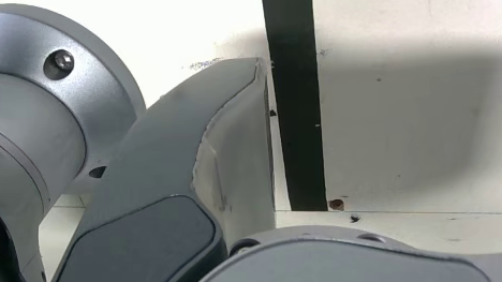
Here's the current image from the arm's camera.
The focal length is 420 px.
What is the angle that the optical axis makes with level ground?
51°

